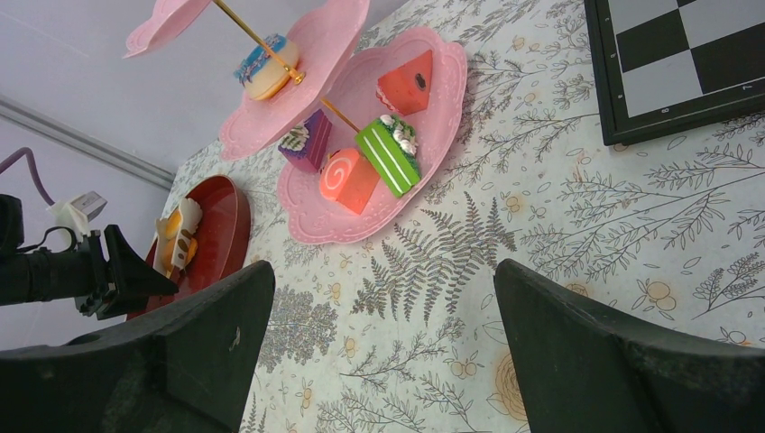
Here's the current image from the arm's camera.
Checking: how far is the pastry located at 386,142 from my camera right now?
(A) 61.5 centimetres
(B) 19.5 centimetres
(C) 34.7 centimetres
C
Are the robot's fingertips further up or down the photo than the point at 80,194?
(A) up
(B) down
B
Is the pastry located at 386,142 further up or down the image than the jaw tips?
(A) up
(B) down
A
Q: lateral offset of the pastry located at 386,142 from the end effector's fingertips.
Right by 0.1 centimetres
